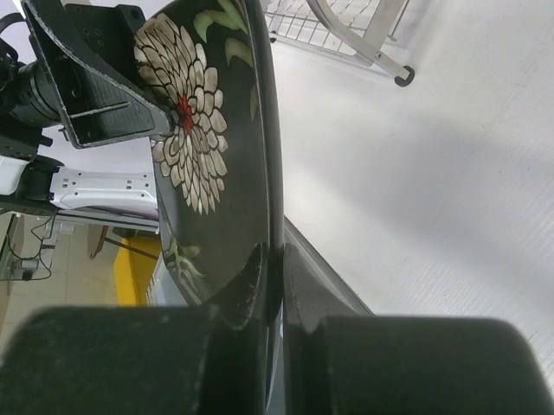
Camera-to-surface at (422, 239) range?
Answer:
I'd say 13.8 inches.
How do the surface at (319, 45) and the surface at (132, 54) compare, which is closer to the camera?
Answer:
The surface at (132, 54) is nearer the lens.
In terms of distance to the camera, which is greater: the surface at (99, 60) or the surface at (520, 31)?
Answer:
the surface at (520, 31)
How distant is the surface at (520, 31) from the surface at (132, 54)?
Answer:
I'd say 13.4 inches.
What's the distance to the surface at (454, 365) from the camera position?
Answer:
Maybe 1.2 inches.
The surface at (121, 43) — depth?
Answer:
The depth is 10.6 inches.
